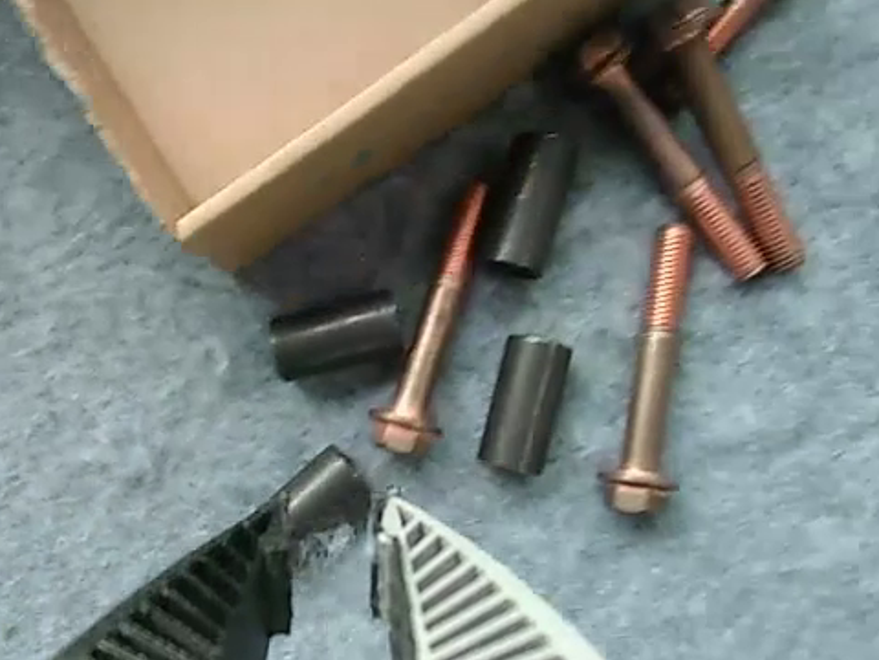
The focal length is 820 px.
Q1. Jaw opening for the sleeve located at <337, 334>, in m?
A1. The sleeve located at <337, 334>: about 0.018 m.

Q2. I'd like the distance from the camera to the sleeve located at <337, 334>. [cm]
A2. 21.8 cm from the camera.

